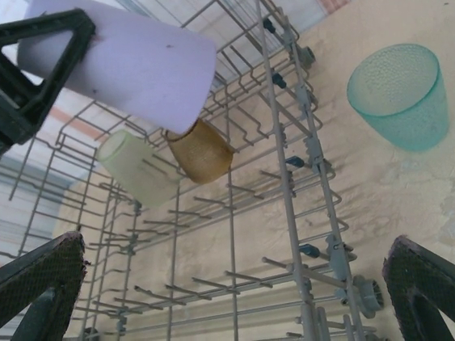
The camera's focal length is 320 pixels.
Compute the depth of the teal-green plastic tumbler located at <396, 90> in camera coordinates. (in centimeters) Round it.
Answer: Approximately 33 cm.
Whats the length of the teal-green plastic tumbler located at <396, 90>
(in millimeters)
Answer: 105 mm, roughly.
